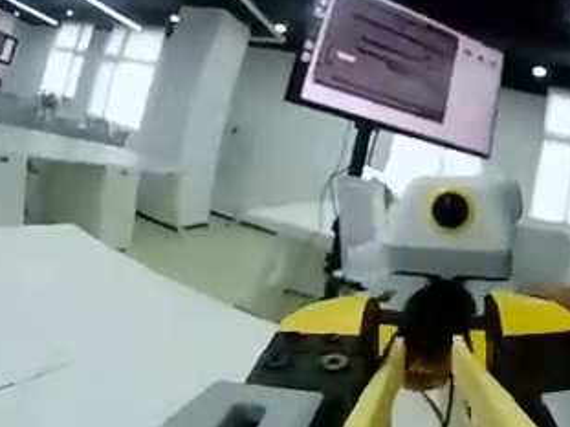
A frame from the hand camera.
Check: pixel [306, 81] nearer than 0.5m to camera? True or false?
false

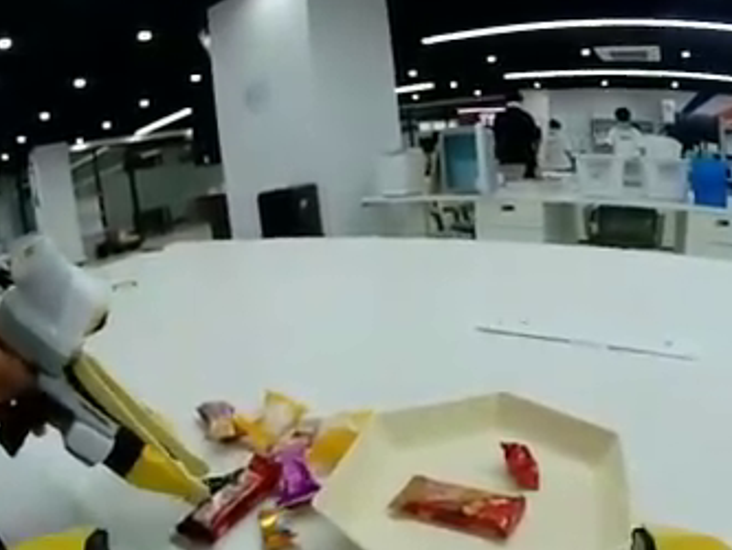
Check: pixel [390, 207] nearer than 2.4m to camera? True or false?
false

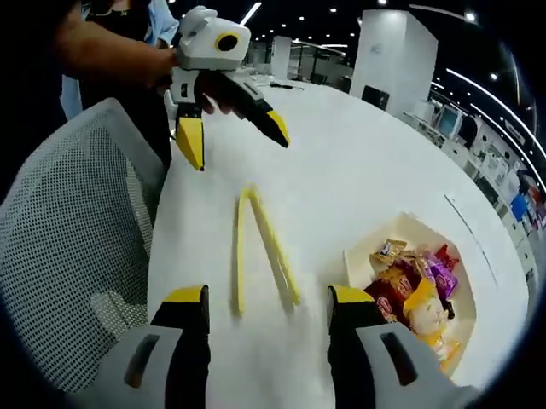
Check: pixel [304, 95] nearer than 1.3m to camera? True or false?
true

